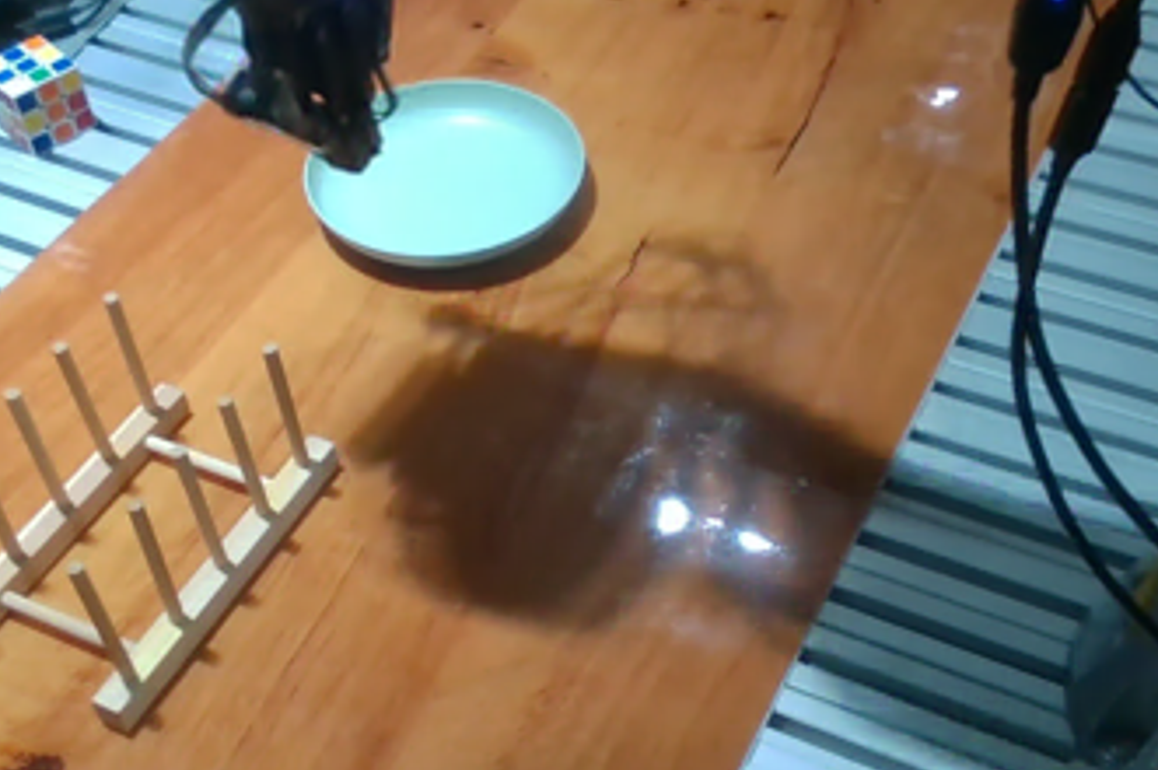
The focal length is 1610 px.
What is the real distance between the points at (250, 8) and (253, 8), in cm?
0.2
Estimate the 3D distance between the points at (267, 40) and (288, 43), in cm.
1.3
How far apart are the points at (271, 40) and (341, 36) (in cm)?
5.5
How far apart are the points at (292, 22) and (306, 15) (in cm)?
1.1
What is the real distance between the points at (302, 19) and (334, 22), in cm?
2.6
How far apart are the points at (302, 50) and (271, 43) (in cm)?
2.3
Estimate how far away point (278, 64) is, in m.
0.783
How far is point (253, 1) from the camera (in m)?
0.755
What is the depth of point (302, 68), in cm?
79.8
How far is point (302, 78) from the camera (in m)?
0.807
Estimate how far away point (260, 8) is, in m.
0.757
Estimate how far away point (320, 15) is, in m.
0.796
